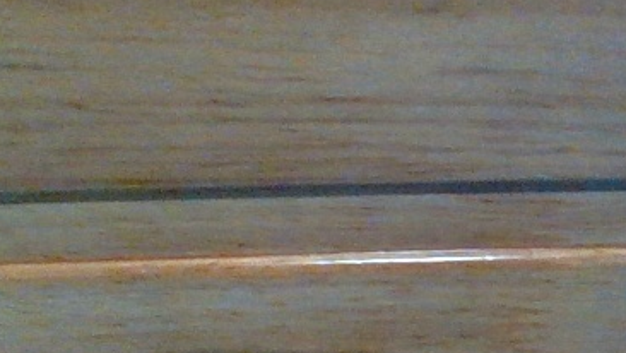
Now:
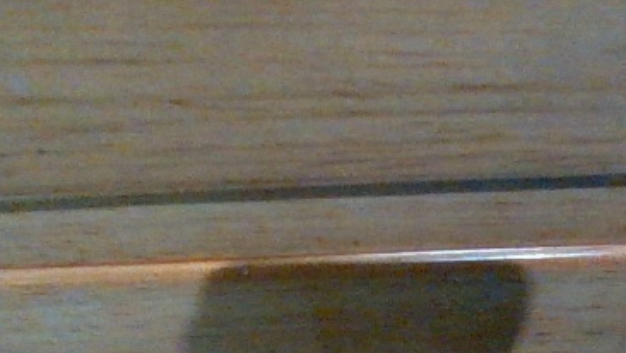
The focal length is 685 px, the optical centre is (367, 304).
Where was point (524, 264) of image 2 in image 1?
moved
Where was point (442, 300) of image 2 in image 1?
moved
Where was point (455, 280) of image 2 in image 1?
moved
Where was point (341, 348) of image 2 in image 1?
moved
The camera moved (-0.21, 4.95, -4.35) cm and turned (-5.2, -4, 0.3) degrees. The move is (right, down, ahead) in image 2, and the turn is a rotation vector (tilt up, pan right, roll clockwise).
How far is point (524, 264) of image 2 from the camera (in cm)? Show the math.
Same point in image 1: it moved, so can't triangulate
Depth ~ 7.8 cm
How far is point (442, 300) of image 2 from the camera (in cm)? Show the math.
Same point in image 1: it moved, so can't triangulate
Depth ~ 8.4 cm
